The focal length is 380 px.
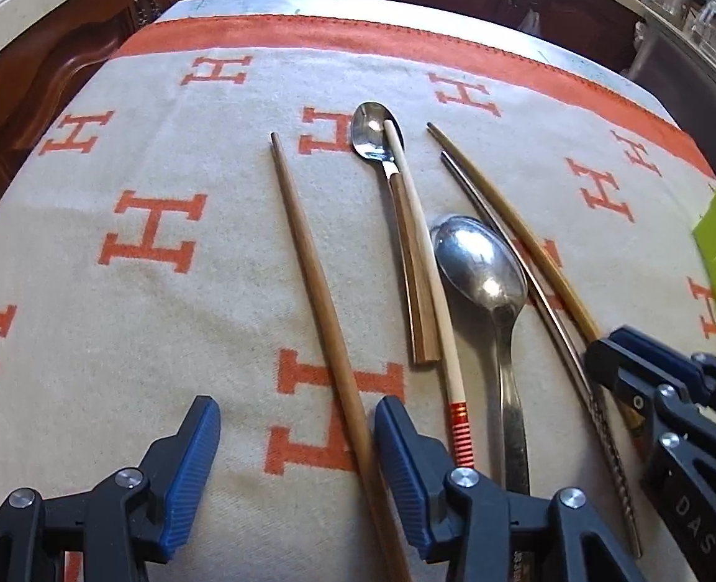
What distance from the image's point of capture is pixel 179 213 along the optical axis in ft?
0.51

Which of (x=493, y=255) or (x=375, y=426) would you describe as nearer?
(x=375, y=426)

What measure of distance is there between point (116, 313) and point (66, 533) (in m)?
0.10

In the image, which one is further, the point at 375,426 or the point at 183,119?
the point at 183,119

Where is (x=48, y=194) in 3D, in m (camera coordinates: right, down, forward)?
(-0.167, -0.056, 0.154)

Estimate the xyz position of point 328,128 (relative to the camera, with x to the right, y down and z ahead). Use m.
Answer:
(-0.014, -0.088, 0.195)

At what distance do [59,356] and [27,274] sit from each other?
0.173ft

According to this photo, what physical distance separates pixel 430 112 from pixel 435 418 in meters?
0.18

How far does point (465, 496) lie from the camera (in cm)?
7.4

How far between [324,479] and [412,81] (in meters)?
0.24

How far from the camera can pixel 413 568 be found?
101 mm

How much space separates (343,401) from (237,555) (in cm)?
6.4

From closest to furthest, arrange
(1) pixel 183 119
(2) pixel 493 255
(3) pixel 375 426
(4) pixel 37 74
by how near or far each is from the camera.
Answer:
(3) pixel 375 426 < (2) pixel 493 255 < (1) pixel 183 119 < (4) pixel 37 74

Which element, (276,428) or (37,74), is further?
(37,74)

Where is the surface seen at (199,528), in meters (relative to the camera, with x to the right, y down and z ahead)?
(-0.048, 0.077, 0.097)

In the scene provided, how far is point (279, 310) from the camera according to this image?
0.14 metres

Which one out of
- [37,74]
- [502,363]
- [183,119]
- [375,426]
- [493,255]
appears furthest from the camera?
[37,74]

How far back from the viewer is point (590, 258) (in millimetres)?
177

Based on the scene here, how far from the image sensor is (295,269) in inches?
5.88

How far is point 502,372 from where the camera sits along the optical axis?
0.447 feet

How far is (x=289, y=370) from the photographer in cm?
12.9

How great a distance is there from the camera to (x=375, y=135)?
18.7 cm

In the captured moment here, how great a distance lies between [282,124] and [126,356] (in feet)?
0.47
